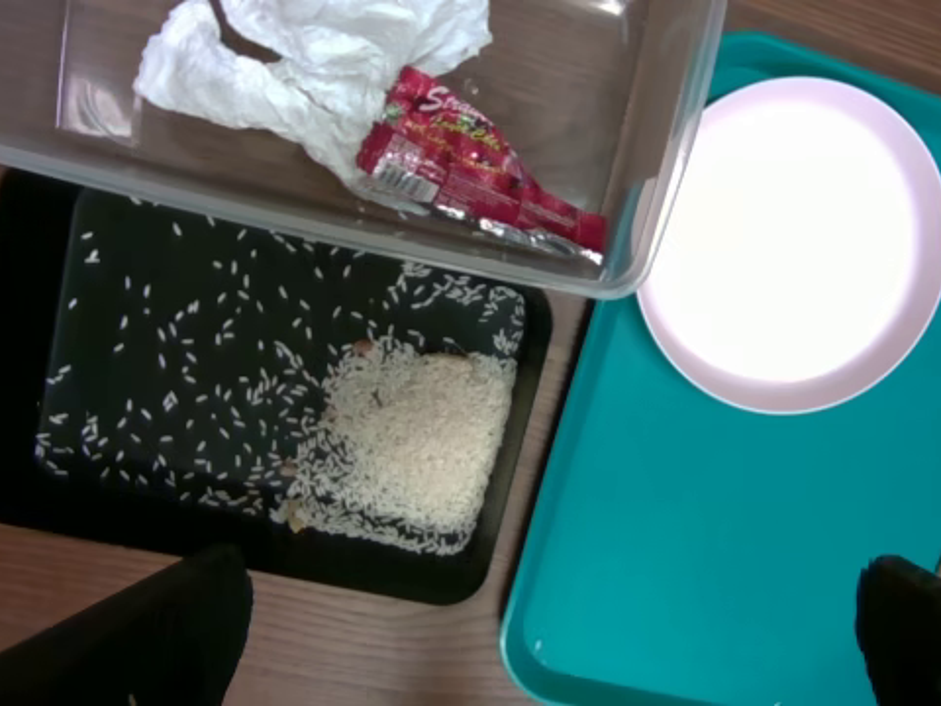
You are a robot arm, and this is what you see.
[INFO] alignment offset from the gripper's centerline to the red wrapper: left: 0.059 meters, up: 0.020 meters
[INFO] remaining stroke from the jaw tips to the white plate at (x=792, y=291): 0.284 meters
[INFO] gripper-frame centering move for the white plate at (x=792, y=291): right: 0.139 meters, down: 0.059 meters
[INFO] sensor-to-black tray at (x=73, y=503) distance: 0.351 meters
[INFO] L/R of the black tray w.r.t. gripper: left
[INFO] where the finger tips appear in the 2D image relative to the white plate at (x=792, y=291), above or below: below
